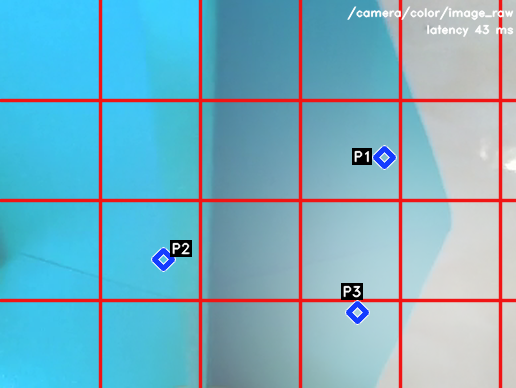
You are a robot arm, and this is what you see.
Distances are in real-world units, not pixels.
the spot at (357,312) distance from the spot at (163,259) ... 34 mm.
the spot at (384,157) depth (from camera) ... 87 mm.
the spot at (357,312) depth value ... 90 mm.
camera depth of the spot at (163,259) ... 87 mm.
